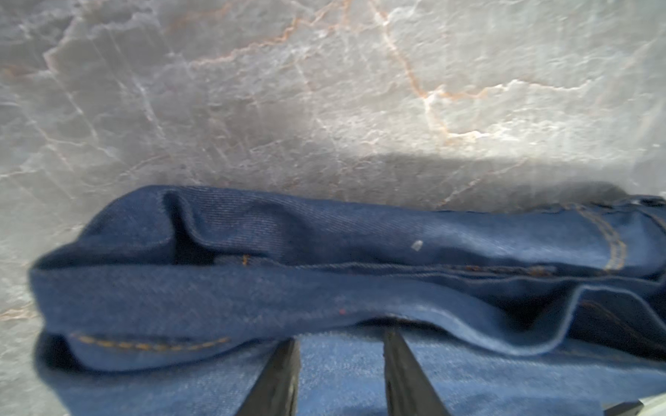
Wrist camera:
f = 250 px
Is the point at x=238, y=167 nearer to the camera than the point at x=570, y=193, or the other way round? the point at x=238, y=167
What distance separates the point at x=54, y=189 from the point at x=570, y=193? ~27.5 centimeters
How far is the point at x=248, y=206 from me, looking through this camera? ~10.2 centimeters
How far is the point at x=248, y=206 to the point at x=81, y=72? ~7.0 centimeters
